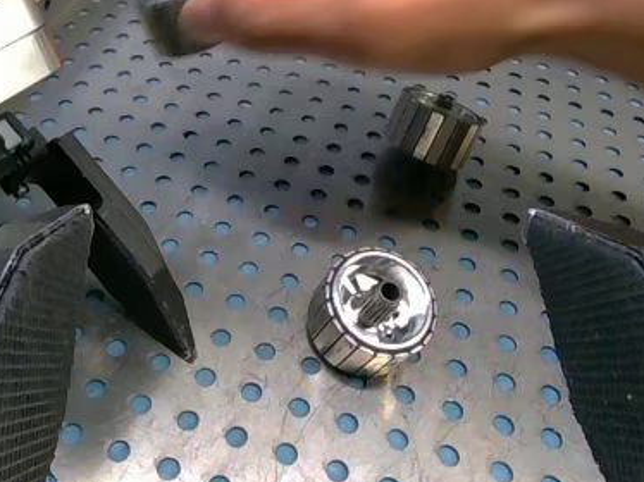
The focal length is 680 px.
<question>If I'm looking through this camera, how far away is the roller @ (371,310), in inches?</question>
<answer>About 8.0 inches.</answer>
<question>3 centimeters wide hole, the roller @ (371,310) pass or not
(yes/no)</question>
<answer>No.</answer>
